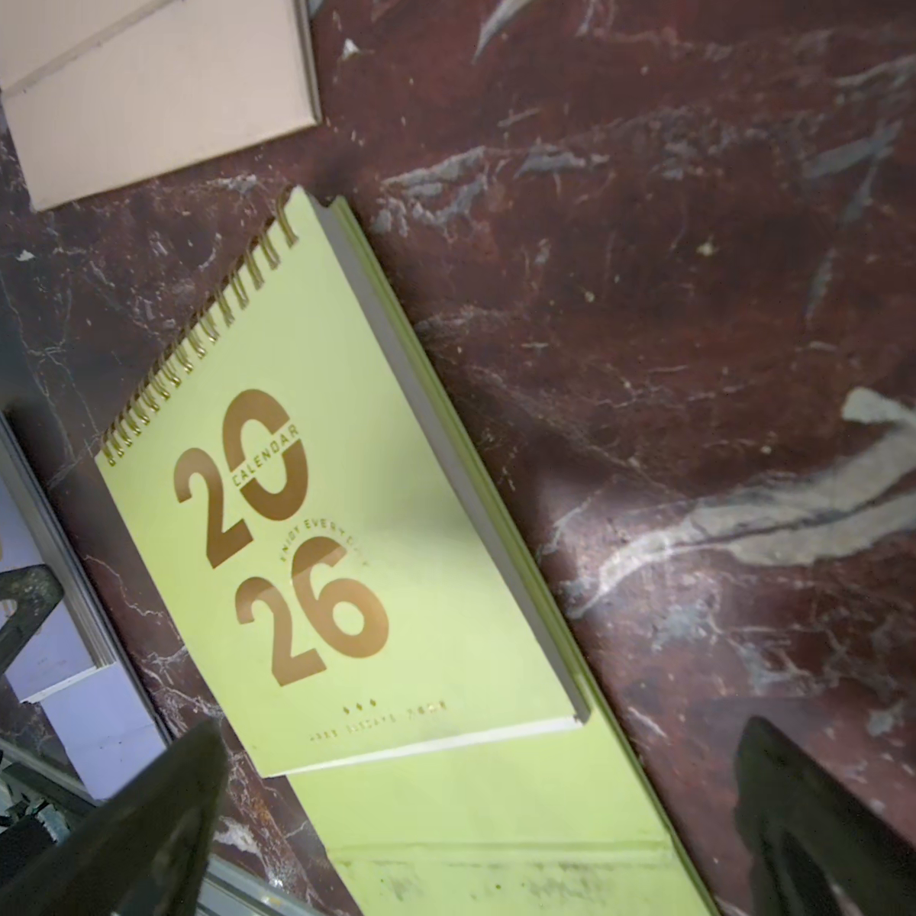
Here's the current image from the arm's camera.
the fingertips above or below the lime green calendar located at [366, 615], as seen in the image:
Below.
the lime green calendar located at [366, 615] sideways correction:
Left by 33 millimetres.
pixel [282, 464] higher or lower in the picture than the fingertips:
Higher.
